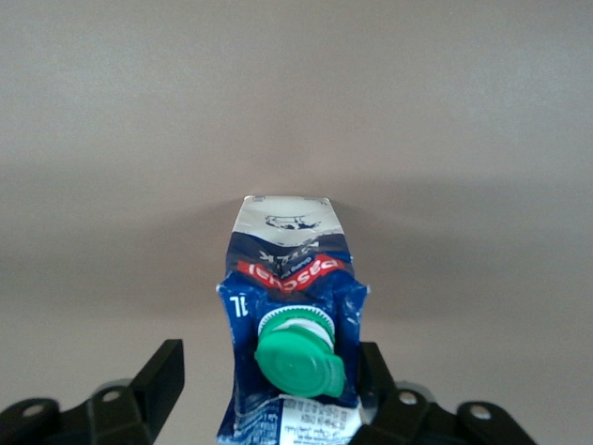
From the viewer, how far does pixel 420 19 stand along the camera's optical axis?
0.943 ft

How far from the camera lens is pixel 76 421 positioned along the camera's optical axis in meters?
0.106

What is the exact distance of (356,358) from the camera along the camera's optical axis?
5.72 inches

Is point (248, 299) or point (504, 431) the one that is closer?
point (504, 431)

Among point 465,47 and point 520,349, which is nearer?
point 465,47

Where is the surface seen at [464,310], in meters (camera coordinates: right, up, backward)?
(0.167, -0.087, -0.356)

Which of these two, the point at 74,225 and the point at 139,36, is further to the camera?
the point at 74,225

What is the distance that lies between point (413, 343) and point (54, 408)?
323 mm

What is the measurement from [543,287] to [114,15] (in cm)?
45.2

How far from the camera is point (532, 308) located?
35.8 cm

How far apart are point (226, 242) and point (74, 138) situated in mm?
154

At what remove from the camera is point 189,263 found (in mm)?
335

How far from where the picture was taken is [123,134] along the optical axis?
0.996 ft

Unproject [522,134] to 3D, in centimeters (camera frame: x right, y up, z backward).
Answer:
(19.7, 7.7, -31.3)

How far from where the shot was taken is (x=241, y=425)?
14.6cm

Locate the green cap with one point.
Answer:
[297,361]

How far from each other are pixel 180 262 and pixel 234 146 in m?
0.117

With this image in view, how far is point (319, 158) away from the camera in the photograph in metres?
0.314
